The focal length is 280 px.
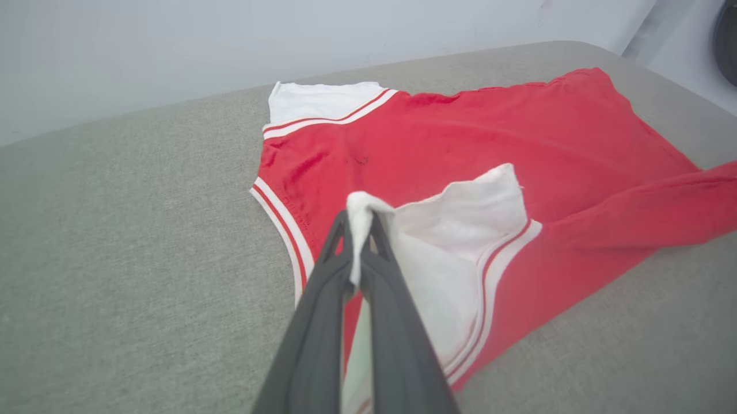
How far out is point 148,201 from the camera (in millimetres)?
239

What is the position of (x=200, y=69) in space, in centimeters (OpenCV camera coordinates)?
(-30.0, -22.7, 48.9)

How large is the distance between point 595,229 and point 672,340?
0.098 metres

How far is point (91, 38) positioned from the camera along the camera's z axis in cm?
40.0

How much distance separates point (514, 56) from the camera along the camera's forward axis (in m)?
0.478

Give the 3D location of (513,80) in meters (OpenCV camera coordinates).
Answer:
(0.209, -0.170, 0.404)

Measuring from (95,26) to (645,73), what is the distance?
91.4 centimetres

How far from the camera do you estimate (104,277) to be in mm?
194

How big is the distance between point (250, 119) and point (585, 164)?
0.365 meters

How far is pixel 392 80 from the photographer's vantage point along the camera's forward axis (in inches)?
15.54

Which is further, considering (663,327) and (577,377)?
(663,327)

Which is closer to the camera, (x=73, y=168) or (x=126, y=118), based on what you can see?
(x=73, y=168)

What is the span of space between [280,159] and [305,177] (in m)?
0.029

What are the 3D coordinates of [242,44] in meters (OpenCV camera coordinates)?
(-0.223, -0.270, 0.487)

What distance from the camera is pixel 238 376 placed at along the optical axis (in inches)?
6.40

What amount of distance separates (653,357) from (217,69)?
0.667m

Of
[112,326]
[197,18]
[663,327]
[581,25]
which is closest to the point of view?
[112,326]

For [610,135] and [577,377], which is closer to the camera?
[577,377]

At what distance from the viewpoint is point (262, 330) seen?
0.586 feet

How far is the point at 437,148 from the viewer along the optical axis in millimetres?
292

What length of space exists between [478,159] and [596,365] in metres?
0.188

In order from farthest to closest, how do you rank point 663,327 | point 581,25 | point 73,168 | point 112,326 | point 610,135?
point 581,25 > point 610,135 > point 73,168 > point 663,327 > point 112,326

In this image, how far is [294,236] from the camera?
216 millimetres
